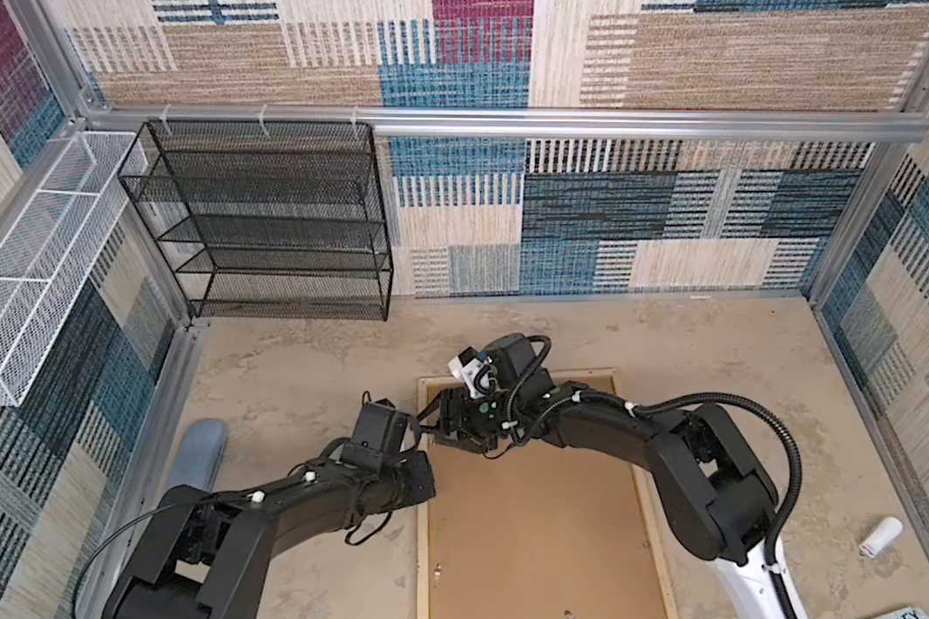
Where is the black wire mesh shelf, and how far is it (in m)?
(254, 221), 1.130 m
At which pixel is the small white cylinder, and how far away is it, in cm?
(888, 530), 90.9 cm
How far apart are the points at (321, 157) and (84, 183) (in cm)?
33.2
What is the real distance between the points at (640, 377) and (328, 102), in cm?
65.3
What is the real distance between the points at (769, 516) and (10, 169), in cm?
95.7
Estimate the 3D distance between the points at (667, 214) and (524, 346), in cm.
46.2
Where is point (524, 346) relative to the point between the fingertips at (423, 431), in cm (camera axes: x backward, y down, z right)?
14.0, -12.5, 14.1
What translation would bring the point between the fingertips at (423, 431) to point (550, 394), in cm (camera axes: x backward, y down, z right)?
16.6, -6.4, 17.2
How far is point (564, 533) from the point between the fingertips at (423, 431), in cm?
25.3
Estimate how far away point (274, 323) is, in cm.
120.7
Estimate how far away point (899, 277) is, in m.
1.036
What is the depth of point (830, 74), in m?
0.950
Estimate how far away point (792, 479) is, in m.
0.574
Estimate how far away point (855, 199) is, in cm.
109.4
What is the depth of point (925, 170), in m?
0.971
